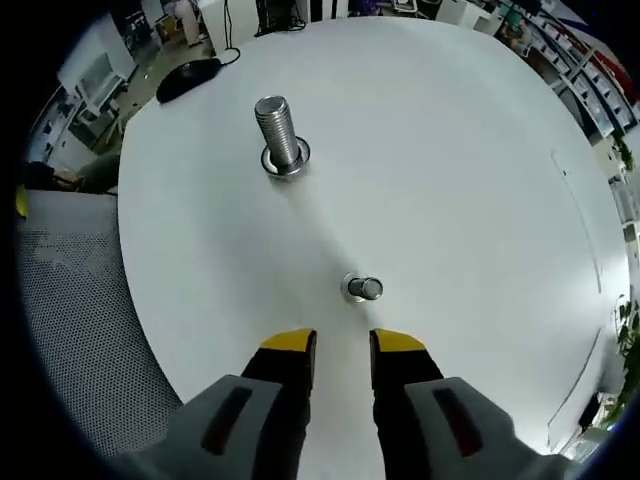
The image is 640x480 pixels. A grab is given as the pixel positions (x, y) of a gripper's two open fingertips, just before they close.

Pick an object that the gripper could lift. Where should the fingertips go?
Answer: [[248, 146], [310, 126]]

